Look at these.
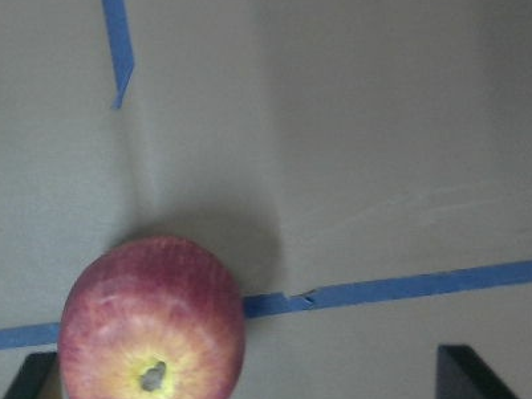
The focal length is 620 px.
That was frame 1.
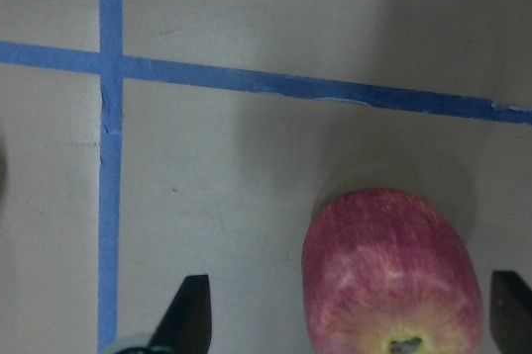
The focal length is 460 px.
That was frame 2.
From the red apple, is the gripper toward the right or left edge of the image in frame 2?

left

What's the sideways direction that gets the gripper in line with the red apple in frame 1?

left

